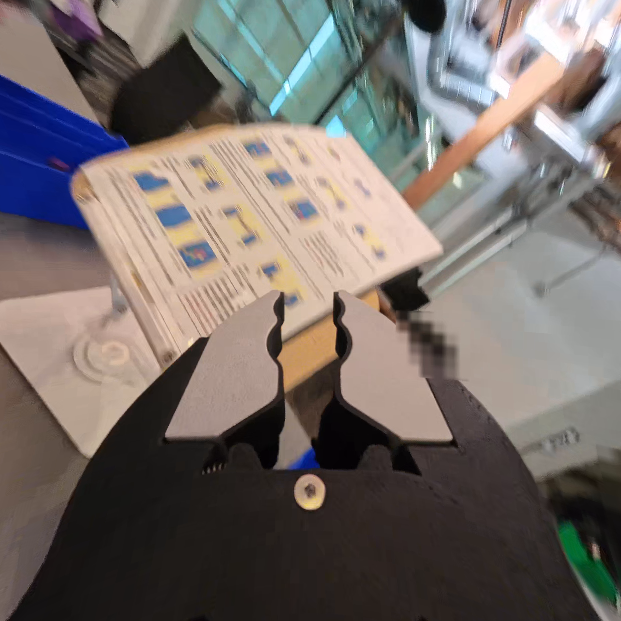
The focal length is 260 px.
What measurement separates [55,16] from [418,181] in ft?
8.567

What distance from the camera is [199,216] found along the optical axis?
0.301m

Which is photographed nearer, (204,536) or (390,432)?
(204,536)

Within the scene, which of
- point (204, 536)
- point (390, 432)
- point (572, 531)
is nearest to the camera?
point (204, 536)

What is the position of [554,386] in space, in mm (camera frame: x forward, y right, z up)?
(3556, 3335, -1031)

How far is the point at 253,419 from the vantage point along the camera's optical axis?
6.7 centimetres

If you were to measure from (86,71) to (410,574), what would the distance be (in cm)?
181.1

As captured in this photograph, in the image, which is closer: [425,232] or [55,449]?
[55,449]

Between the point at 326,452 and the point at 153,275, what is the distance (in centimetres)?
30.7

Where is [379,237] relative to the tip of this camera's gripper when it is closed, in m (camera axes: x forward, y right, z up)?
(0.211, 0.094, 0.091)

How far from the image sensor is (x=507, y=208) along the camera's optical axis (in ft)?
11.394

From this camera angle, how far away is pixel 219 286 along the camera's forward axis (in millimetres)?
273

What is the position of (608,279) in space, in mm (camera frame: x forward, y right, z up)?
(3252, 3725, 390)

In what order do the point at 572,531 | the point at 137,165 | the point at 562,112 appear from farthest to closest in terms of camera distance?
the point at 562,112, the point at 572,531, the point at 137,165

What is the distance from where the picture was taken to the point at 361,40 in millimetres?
4483

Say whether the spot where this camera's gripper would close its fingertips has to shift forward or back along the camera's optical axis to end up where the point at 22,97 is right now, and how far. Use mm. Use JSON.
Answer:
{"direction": "forward", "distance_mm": 280}

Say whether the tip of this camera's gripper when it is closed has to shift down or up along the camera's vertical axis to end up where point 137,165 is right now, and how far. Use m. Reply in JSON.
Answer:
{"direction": "up", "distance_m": 0.165}

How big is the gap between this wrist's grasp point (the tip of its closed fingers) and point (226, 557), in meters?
0.114

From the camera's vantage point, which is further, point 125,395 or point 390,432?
point 125,395

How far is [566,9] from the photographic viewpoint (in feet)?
5.655

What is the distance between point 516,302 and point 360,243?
4.393 meters

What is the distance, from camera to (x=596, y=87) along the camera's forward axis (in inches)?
89.76

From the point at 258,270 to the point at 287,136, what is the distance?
0.236 m

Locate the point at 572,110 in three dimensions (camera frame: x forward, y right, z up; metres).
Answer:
(2.536, 2.551, 1.947)

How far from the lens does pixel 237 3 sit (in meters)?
4.049

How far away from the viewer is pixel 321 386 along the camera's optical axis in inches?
80.85

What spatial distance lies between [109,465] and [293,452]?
0.493m
